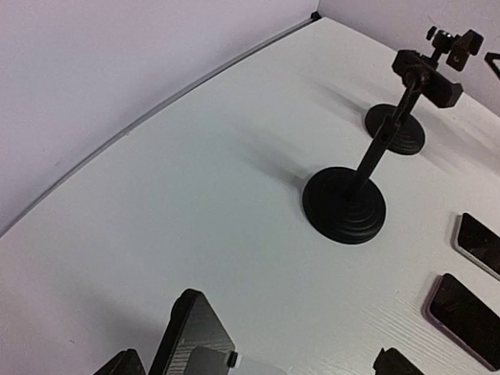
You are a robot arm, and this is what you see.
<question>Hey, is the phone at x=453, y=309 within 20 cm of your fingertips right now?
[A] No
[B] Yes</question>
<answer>[A] No</answer>
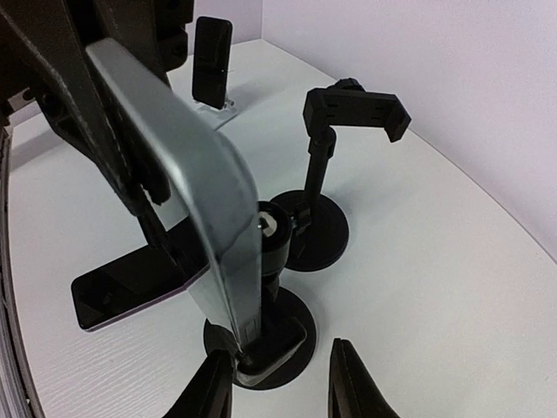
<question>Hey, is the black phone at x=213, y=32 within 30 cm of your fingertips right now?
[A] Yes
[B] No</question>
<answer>[B] No</answer>
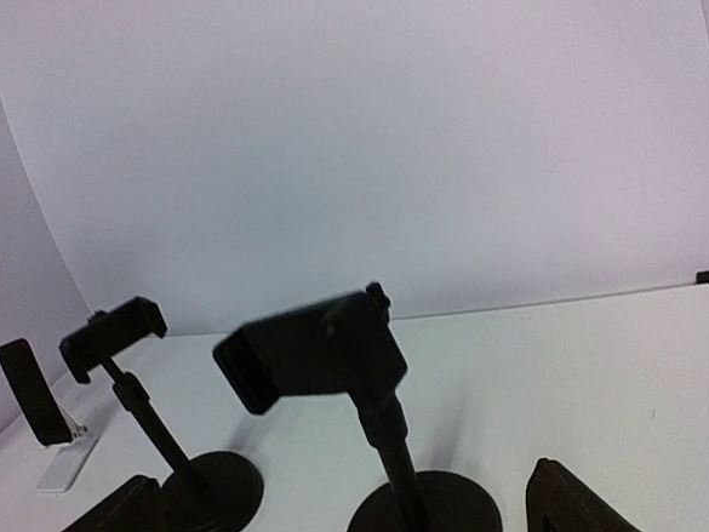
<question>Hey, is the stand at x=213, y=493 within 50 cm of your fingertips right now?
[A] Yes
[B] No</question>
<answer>[A] Yes</answer>
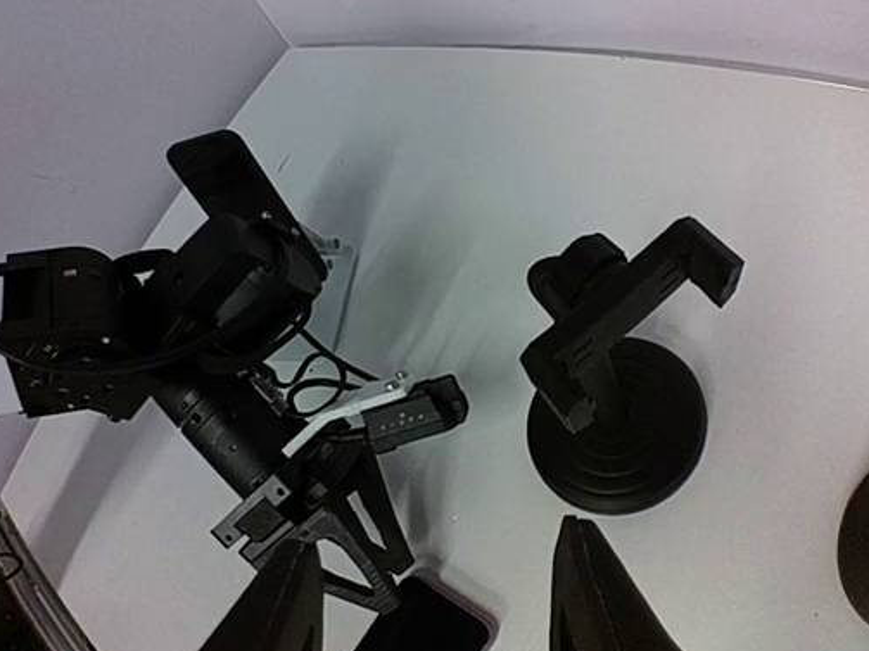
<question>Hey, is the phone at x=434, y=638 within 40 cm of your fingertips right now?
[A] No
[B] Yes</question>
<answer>[B] Yes</answer>
